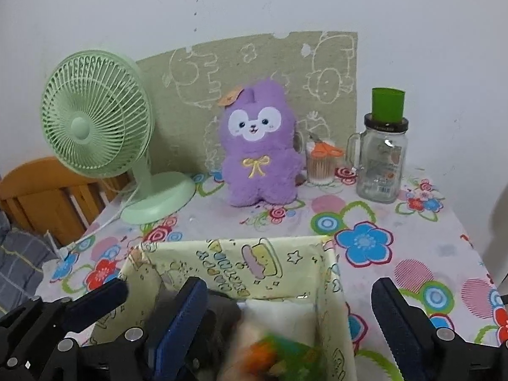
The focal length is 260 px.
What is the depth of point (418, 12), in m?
0.335
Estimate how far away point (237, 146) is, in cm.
41.4
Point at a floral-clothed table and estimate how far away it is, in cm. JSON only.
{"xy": [439, 245], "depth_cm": 33.3}
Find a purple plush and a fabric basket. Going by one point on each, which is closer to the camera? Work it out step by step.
Purple plush: at (259, 147), depth ~ 40.7 cm
Fabric basket: at (286, 257), depth ~ 23.3 cm
Depths: 23.3 < 40.7
Answer: fabric basket
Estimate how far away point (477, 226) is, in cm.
61.5
